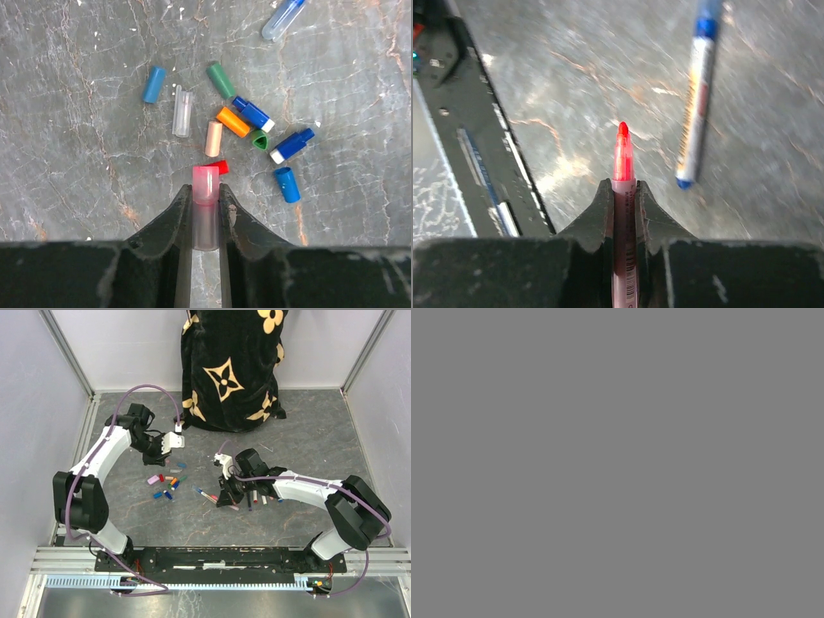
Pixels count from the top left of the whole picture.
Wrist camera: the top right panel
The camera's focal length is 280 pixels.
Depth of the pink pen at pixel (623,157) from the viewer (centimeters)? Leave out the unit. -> 12.0
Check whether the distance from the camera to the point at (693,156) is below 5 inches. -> no
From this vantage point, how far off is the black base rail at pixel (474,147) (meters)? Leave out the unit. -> 0.309
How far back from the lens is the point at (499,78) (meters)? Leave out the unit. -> 0.277
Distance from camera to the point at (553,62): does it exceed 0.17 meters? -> yes
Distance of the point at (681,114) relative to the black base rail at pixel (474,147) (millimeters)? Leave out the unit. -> 237
